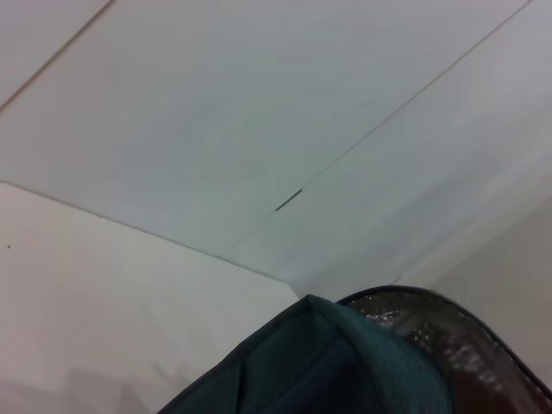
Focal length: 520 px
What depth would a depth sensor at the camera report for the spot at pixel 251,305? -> Around 0.692 m
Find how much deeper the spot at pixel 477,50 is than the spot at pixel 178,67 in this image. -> Around 0.215 m
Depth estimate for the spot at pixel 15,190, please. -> Around 0.414 m
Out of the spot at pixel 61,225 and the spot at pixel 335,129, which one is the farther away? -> The spot at pixel 335,129
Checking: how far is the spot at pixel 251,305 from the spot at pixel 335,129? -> Around 0.258 m
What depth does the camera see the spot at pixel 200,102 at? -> Around 0.445 m
